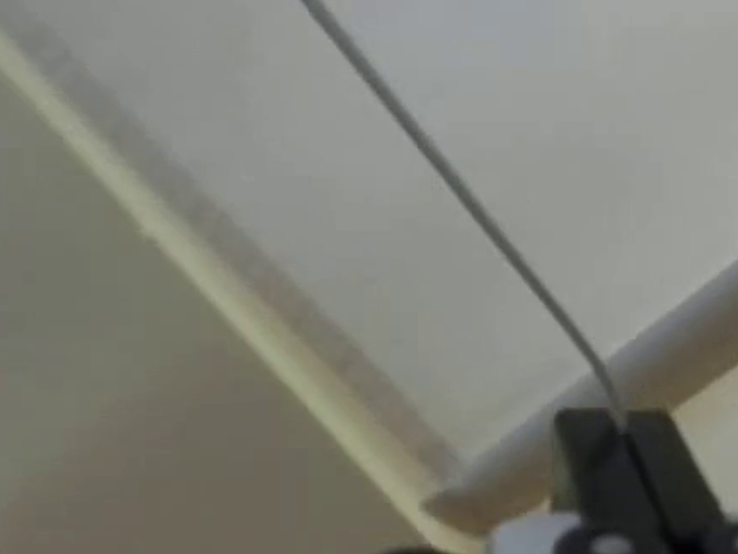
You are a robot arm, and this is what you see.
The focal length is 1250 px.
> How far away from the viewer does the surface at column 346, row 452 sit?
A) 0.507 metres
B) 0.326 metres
B
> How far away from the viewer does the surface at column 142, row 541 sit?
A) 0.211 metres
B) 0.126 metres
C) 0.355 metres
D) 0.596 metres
C
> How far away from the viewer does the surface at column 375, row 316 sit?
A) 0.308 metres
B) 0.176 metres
A
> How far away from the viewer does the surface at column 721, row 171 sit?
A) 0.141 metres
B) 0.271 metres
B
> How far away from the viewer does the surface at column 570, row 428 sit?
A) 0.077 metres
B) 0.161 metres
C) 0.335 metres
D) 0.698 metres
B
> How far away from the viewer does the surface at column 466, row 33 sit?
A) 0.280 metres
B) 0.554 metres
A
